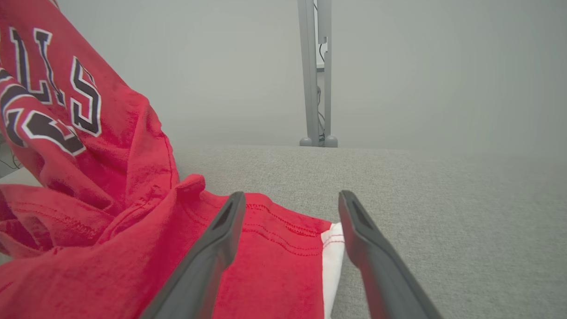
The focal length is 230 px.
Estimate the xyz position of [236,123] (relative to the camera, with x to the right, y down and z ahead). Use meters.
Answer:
(-0.143, -0.109, 0.713)

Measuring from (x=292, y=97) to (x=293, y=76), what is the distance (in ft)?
0.185

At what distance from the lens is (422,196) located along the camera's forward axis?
0.831 feet

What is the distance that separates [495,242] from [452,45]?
0.465 m

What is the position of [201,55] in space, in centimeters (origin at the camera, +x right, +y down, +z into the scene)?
(-21.8, -27.9, 62.1)

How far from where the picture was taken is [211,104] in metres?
0.694

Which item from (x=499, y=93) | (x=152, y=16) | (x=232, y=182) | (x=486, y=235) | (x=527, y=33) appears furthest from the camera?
(x=152, y=16)

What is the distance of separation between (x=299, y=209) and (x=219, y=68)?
521mm

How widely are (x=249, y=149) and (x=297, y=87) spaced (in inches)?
11.45

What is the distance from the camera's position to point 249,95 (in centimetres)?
65.3

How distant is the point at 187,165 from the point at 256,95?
1.169 ft

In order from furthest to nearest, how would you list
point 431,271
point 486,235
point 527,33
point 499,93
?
point 499,93
point 527,33
point 486,235
point 431,271

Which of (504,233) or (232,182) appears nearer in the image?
(504,233)

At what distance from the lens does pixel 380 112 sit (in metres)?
0.597

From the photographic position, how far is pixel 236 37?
576 mm

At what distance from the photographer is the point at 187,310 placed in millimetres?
57

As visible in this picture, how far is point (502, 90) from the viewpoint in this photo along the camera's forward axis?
500 millimetres

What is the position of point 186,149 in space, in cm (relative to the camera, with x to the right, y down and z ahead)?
(-17.3, -1.8, 41.6)

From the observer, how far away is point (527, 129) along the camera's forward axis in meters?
0.529

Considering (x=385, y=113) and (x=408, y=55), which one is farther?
(x=385, y=113)

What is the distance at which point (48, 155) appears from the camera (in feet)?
0.485
